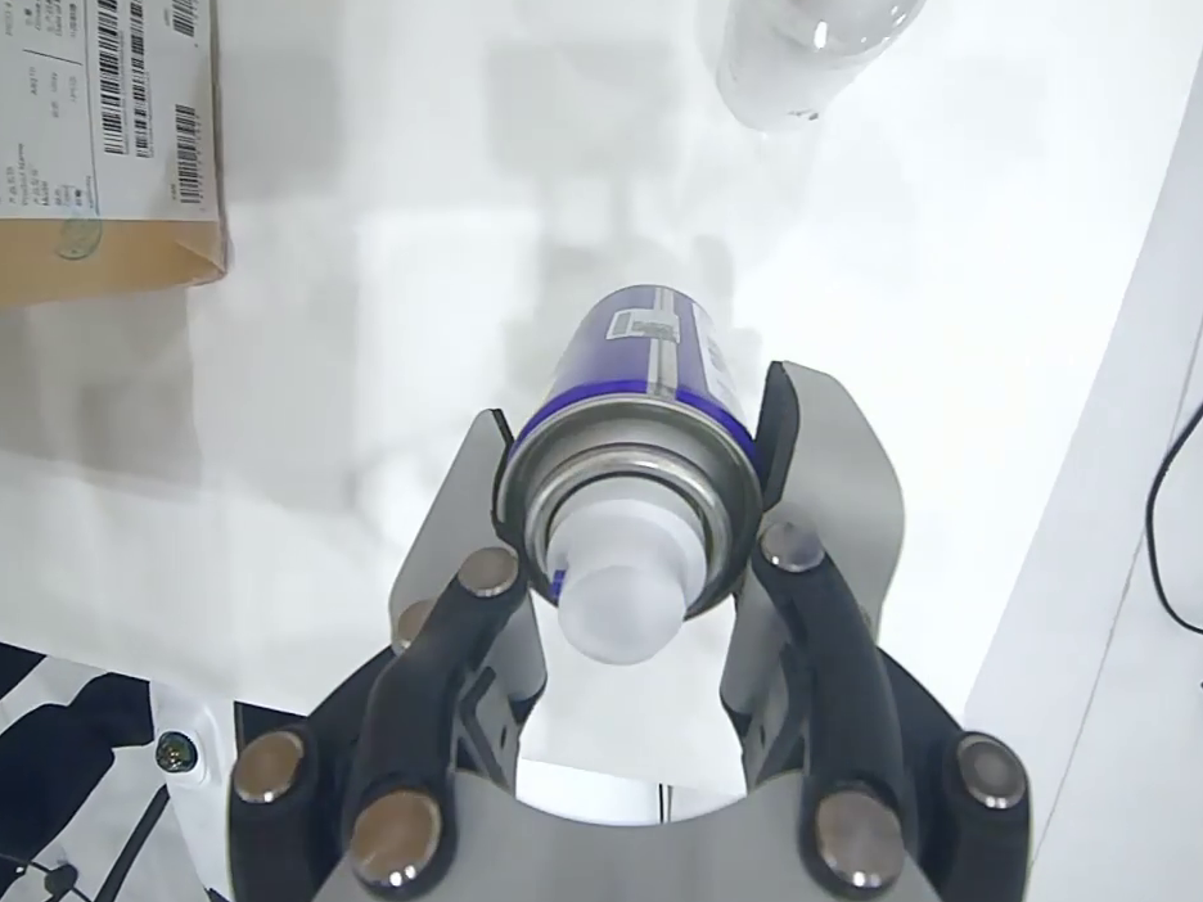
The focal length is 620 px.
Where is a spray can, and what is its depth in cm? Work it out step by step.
Location: (627, 487)
Opposite edges: (520, 533), (740, 417)
Size in pixels = sqrt((740 - 520)^2 + (533 - 417)^2) = 249 px
True size: about 3.8 cm
Depth = focal length * true size / size in pixels = 620 * 3.8 / 249 = 9.5 cm
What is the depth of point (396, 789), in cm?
6.2
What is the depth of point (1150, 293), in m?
0.73
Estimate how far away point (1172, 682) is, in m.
0.88
